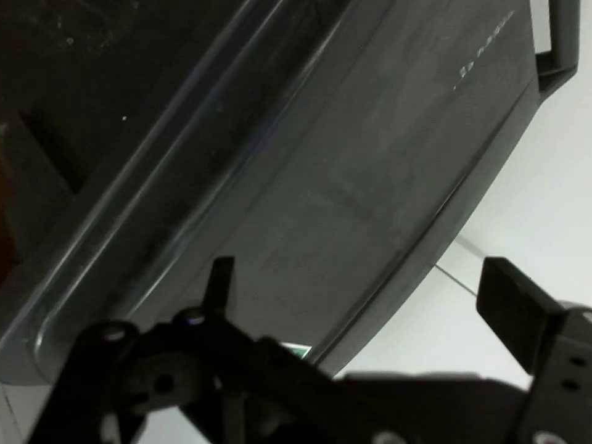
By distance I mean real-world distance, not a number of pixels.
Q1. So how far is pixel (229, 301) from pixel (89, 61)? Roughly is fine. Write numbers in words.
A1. Three hundred sixty-eight millimetres.

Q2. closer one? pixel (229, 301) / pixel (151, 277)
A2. Pixel (229, 301).

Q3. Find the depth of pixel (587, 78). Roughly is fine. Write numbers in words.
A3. Seven hundred twenty millimetres.

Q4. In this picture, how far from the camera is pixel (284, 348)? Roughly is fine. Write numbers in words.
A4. Ninety-four millimetres.

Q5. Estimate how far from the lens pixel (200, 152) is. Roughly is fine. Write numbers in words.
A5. Three hundred millimetres.

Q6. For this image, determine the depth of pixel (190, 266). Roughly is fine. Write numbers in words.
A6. Two hundred ninety-six millimetres.

